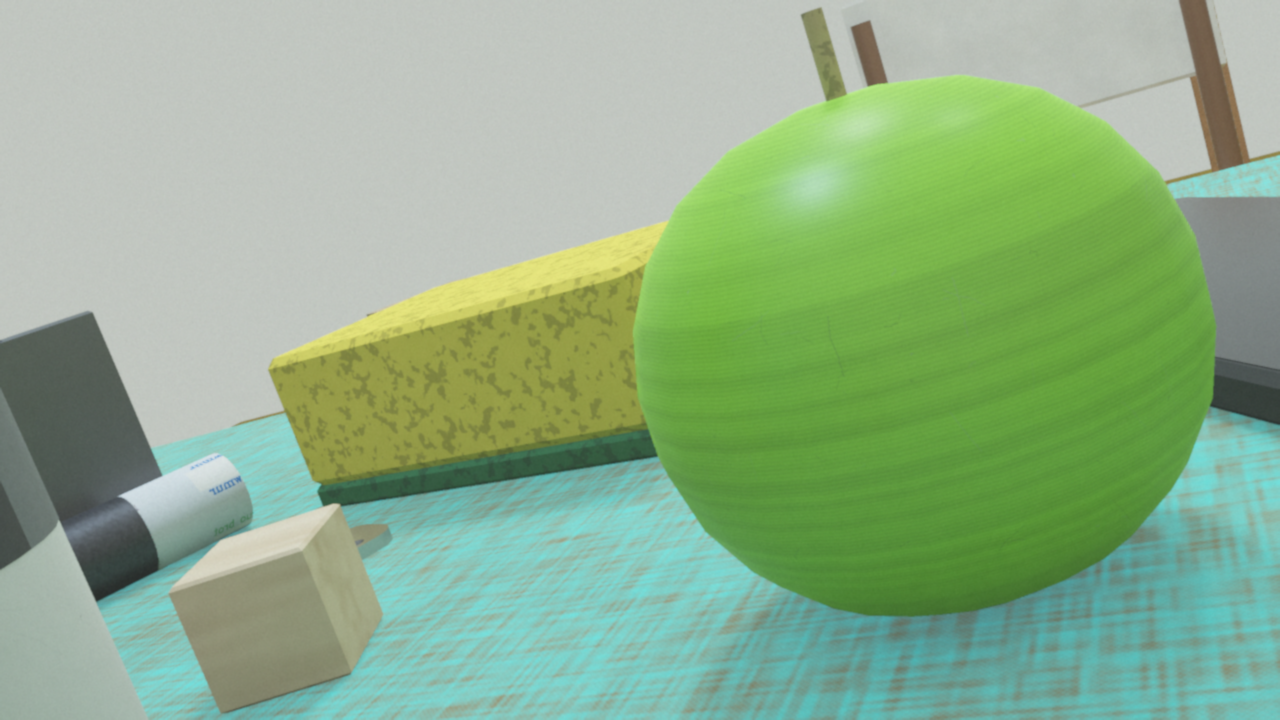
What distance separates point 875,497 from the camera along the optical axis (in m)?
0.11

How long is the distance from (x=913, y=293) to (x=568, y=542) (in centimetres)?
11.4

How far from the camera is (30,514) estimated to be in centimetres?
14.6

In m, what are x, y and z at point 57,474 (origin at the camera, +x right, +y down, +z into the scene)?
(-0.145, 0.029, 0.291)

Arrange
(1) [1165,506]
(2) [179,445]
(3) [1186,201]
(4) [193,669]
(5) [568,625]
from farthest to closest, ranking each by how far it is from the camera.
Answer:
1. (2) [179,445]
2. (3) [1186,201]
3. (4) [193,669]
4. (5) [568,625]
5. (1) [1165,506]

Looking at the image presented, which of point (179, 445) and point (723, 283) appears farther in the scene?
point (179, 445)

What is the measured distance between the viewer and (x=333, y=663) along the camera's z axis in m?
0.18

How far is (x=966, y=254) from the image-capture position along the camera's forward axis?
0.354 feet

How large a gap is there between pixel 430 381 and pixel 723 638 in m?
0.13

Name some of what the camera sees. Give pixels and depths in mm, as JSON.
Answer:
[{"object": "sponge", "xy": [477, 379], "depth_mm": 258}]

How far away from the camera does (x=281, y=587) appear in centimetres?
17.7

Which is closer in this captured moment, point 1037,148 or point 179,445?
point 1037,148

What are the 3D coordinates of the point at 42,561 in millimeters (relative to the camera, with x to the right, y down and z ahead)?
(-74, 25, 145)

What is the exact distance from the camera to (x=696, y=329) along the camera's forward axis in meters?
0.12

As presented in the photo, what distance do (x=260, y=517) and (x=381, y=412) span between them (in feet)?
0.21

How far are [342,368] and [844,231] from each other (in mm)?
189

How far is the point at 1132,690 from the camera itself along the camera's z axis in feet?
0.36

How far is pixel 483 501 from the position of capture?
0.834ft
